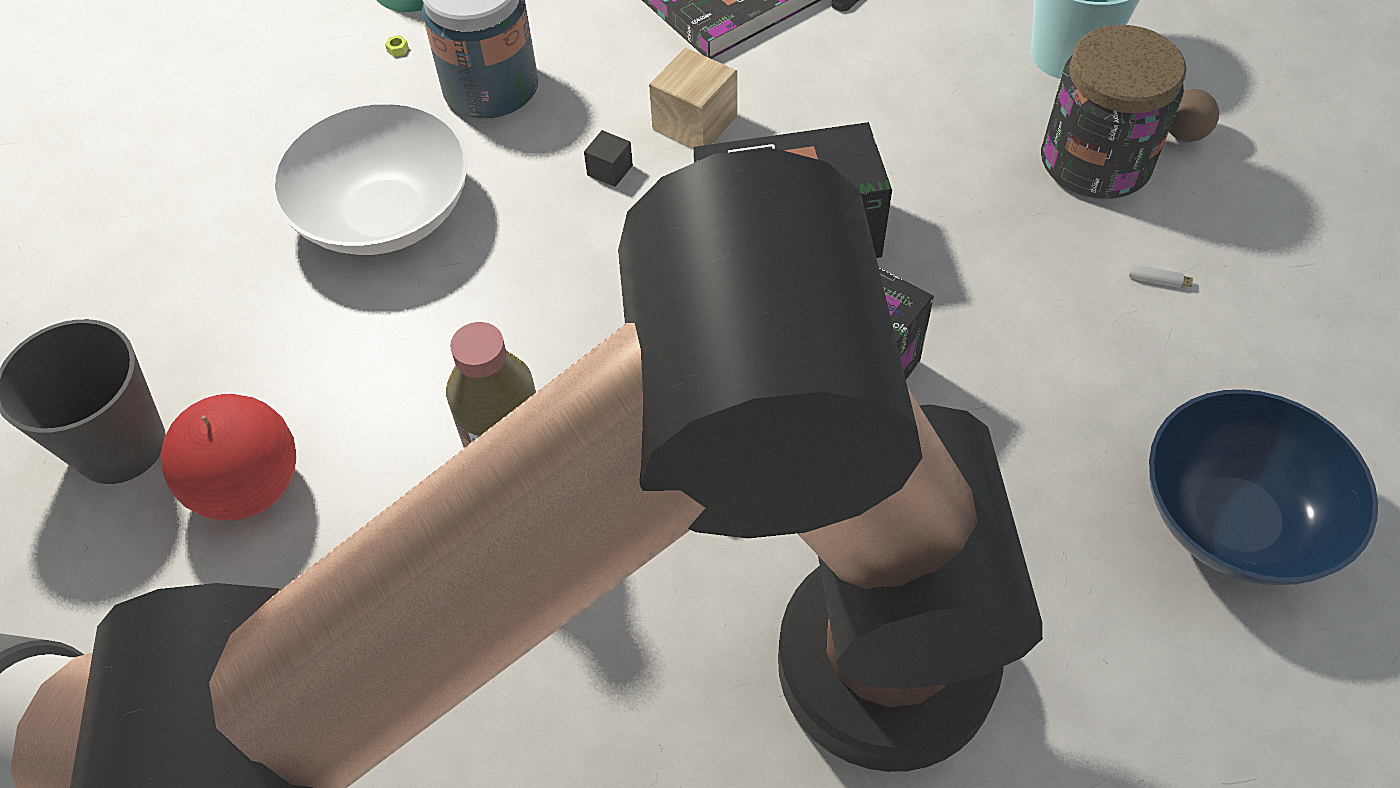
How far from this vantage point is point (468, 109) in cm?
100.2

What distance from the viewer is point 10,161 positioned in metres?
1.00

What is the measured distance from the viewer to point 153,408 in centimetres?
82.5

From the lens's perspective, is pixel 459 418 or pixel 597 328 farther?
pixel 597 328

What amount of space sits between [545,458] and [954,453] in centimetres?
23.9

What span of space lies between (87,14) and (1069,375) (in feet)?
2.89

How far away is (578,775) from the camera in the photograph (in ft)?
2.36

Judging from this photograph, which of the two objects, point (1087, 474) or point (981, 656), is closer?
point (981, 656)

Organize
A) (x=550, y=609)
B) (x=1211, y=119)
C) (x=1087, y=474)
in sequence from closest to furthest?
(x=550, y=609) → (x=1087, y=474) → (x=1211, y=119)

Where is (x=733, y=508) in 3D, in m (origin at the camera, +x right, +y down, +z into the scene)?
(0.012, 0.041, 0.454)

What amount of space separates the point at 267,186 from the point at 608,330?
12.12 inches

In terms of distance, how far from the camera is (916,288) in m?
0.81

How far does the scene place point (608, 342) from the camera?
17.87 inches

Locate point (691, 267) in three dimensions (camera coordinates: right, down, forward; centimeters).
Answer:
(-0.3, -4.4, 43.2)

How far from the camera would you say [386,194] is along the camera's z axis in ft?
3.17

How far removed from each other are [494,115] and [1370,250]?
67.1 centimetres

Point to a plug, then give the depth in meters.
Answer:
[1159, 276], 0.900 meters

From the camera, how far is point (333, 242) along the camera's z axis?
2.912 feet

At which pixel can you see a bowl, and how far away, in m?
(1262, 487), 0.808 m
